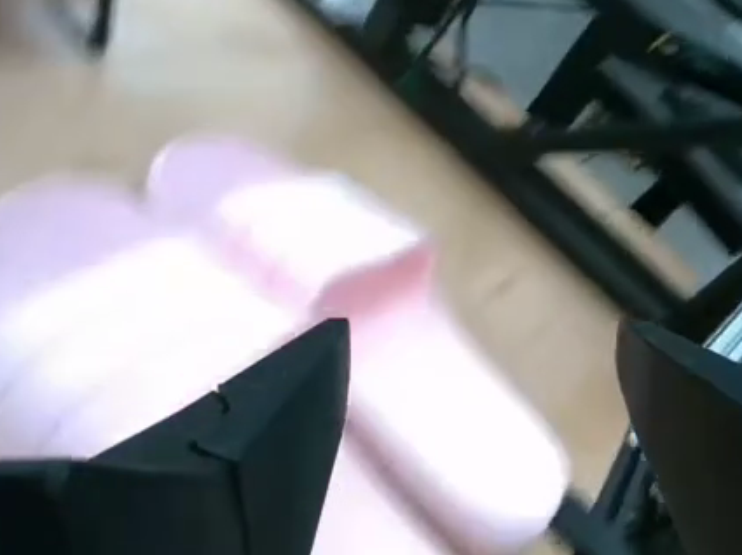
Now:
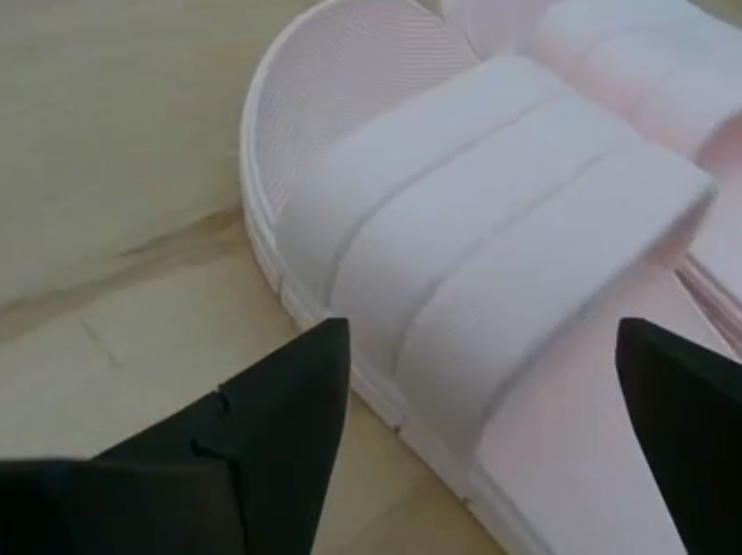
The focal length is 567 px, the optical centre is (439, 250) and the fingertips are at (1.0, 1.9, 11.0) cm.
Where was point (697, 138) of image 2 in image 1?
[310, 296]
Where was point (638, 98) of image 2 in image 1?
[272, 268]
